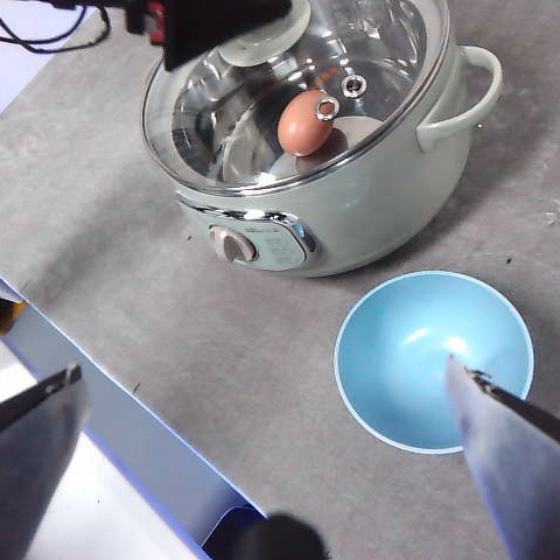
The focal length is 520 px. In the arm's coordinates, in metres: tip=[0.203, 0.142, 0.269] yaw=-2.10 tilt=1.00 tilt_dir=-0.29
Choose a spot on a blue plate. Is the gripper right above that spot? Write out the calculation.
Blue plate: at (379, 351)
Where the gripper would land: (406, 533)
Offset right in the picture ≈ 0.000 m
Offset up in the picture ≈ 0.115 m
Picture right, in the arm's axes = (cos(yaw), sin(yaw)) = (cos(-2.10), sin(-2.10)) = (-0.505, -0.863)
Picture up, in the arm's axes = (-sin(yaw), cos(yaw)) = (0.863, -0.505)
Move = offset right × picture right + offset up × picture up = 0.000 × (-0.505, -0.863) + 0.115 × (0.863, -0.505) = (0.099, -0.058) m
New position = tip + move = (0.203, 0.142) + (0.099, -0.058) = (0.302, 0.084) m
Distance to move = √(0.099² + (-0.058)²) = 0.115 m
Lined up (within 0.02 m)? 0.115 ≥ 0.02, so no
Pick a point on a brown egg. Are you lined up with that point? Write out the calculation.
Brown egg: at (306, 123)
Where the gripper would land: (406, 533)
Offset right in the picture ≈ -0.029 m
Offset up in the picture ≈ 0.292 m
Picture right, in the arm's axes = (cos(yaw), sin(yaw)) = (cos(-2.10), sin(-2.10)) = (-0.505, -0.863)
Picture up, in the arm's axes = (-sin(yaw), cos(yaw)) = (0.863, -0.505)
Move = offset right × picture right + offset up × picture up = -0.029 × (-0.505, -0.863) + 0.292 × (0.863, -0.505) = (0.267, -0.122) m
New position = tip + move = (0.203, 0.142) + (0.267, -0.122) = (0.470, 0.020) m
Distance to move = √(0.267² + (-0.122)²) = 0.294 m
Lined up (within 0.02 m)? 0.294 ≥ 0.02, so no
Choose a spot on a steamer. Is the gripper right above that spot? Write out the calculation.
Steamer: at (356, 223)
Where the gripper would land: (406, 533)
Offset right in the picture ≈ 0.001 m
Offset up in the picture ≈ 0.184 m
Picture right, in the arm's axes = (cos(yaw), sin(yaw)) = (cos(-2.10), sin(-2.10)) = (-0.505, -0.863)
Picture up, in the arm's axes = (-sin(yaw), cos(yaw)) = (0.863, -0.505)
Move = offset right × picture right + offset up × picture up = 0.001 × (-0.505, -0.863) + 0.184 × (0.863, -0.505) = (0.158, -0.094) m
New position = tip + move = (0.203, 0.142) + (0.158, -0.094) = (0.361, 0.048) m
Distance to move = √(0.158² + (-0.094)²) = 0.184 m
Lined up (within 0.02 m)? 0.184 ≥ 0.02, so no
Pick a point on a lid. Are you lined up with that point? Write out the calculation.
Lid: at (229, 130)
Where the gripper would land: (406, 533)
Offset right in the picture ≈ -0.111 m
Offset up in the picture ≈ 0.340 m
Picture right, in the arm's axes = (cos(yaw), sin(yaw)) = (cos(-2.10), sin(-2.10)) = (-0.505, -0.863)
Picture up, in the arm's axes = (-sin(yaw), cos(yaw)) = (0.863, -0.505)
Move = offset right × picture right + offset up × picture up = -0.111 × (-0.505, -0.863) + 0.340 × (0.863, -0.505) = (0.349, -0.076) m
New position = tip + move = (0.203, 0.142) + (0.349, -0.076) = (0.552, 0.066) m
Distance to move = √(0.349² + (-0.076)²) = 0.357 m
Lined up (within 0.02 m)? 0.357 ≥ 0.02, so no
